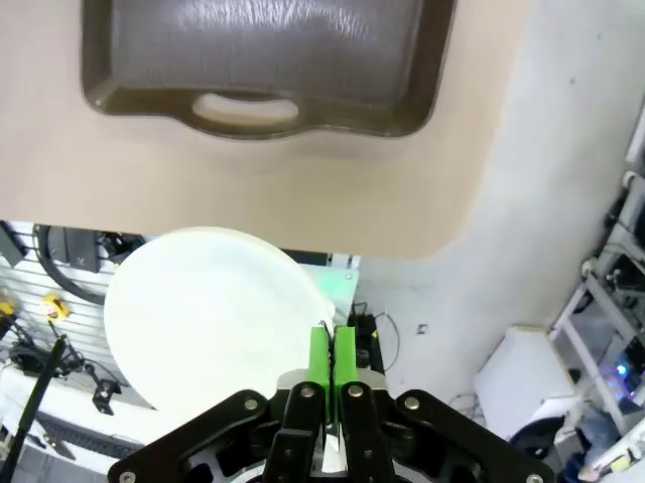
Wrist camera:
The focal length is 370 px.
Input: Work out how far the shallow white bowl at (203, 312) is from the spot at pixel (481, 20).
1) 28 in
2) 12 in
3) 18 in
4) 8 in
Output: 2) 12 in
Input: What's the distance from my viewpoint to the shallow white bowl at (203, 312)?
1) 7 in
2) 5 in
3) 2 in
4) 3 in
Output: 1) 7 in
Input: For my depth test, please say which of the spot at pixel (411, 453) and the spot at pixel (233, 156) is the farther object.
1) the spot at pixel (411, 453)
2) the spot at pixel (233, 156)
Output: 2) the spot at pixel (233, 156)
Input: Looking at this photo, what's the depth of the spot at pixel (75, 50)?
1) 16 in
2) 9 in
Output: 2) 9 in
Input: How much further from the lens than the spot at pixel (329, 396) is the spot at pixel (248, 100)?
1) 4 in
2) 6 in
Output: 2) 6 in
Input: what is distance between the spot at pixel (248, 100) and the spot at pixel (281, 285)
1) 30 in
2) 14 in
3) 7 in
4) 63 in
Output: 3) 7 in
